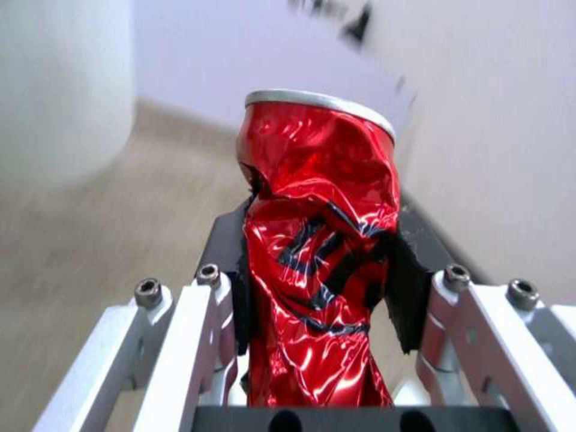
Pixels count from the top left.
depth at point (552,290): 45 inches
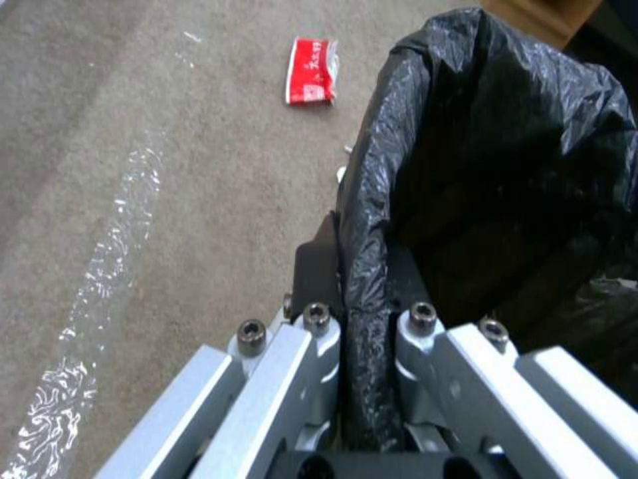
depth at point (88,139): 17 inches
